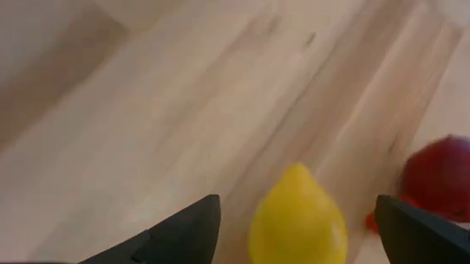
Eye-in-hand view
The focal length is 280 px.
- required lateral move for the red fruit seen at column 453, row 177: right
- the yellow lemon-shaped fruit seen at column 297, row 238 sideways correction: left: 0.1 in
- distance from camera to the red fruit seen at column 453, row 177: 5.4 in
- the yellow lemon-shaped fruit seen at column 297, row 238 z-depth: 4.4 in
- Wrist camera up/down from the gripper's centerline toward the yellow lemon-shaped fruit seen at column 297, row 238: down
